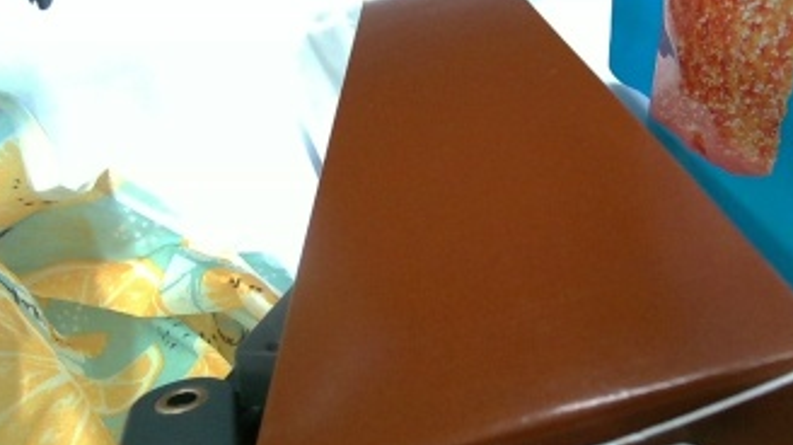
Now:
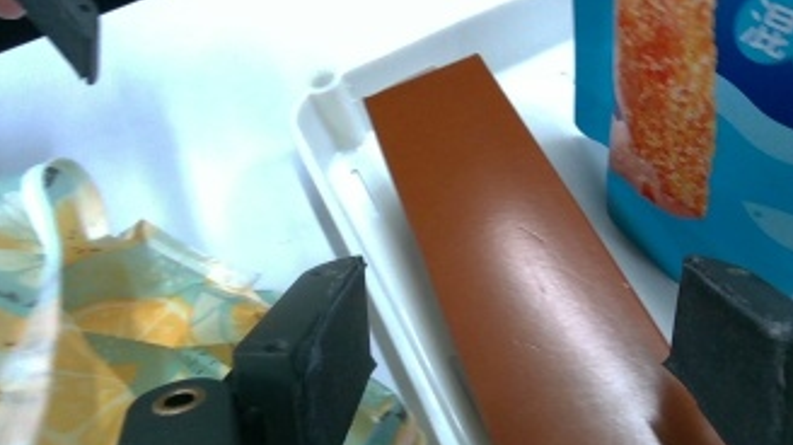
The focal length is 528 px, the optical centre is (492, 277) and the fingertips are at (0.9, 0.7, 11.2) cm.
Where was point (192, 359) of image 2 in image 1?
[164, 330]
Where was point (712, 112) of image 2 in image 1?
out of view
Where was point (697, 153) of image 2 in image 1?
[769, 92]
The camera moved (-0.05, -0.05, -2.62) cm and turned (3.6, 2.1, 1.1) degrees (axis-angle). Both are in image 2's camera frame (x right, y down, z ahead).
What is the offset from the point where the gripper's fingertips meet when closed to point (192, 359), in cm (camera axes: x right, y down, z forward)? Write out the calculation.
Same point in image 1: (164, 330)
Lens distortion: small
With the camera's turn undone = (164, 330) rotated by (-3.6, -2.1, -1.1) degrees = (135, 372)
Shift in x = 135 - 192 = -57 px
Pixels from centre = 135 - 492 = -357 px
Depth = (focal length × move right - pixels from centre × move ahead) / shift = (528 × (-0.05) - (-357) × (-2.62)) / (-57) = (-26.4 - 935.34) / (-57) = -961.74 / (-57) = 16.9 cm
Right of the camera = (x - centre x) × depth / focal length = (192 - 492) × 16.9 / 528 = -9.6 cm
Down from the camera = (y - centre y) × depth / focal length = (359 - 277) × 16.9 / 528 = 2.6 cm
From the fingertips = (right, down, depth) - fingertips = (-9.6, 2.6, 16.9) - (0.9, 0.7, 11.2) = (-10.5, 1.9, 5.7) cm
Between the fingers? no
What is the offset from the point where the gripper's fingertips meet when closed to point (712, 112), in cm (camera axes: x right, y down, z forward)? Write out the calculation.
Same point in image 1: out of view, so can't triangulate
Depth by eye ≈ 13.8 cm
Right of the camera = (x - centre x) × depth / focal length = (712 - 492) × 13.8 / 528 = 5.8 cm
Down from the camera = (y - centre y) × depth / focal length = (112 - 277) × 13.8 / 528 = -4.3 cm
From the fingertips = (right, down, depth) - fingertips = (5.8, -4.3, 13.8) - (0.9, 0.7, 11.2) = (4.9, -5.0, 2.6) cm
Between the fingers? no
